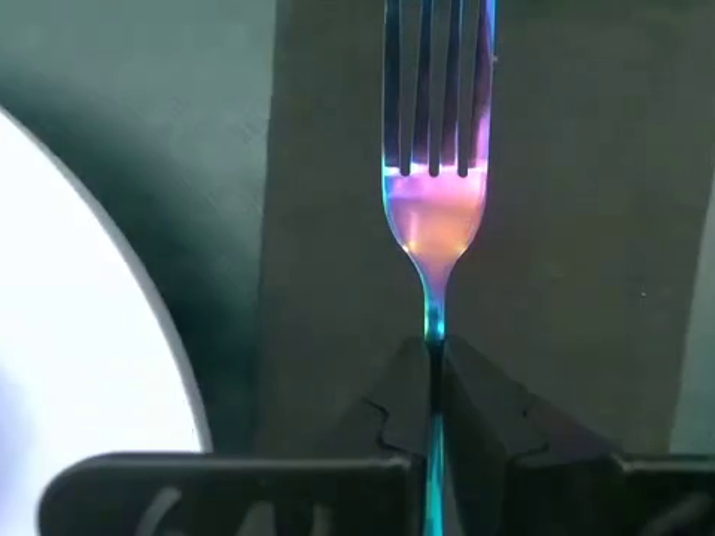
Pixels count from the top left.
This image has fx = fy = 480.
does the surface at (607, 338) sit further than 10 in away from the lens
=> Nope
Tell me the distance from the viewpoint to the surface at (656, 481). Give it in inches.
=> Somewhere near 1.3 in.
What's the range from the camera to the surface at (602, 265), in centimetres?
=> About 13.5 cm.
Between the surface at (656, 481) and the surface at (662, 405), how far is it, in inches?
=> Estimated: 5.0 in.
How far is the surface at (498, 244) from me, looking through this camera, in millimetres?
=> The depth is 137 mm.
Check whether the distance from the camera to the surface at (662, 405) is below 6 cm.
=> Nope
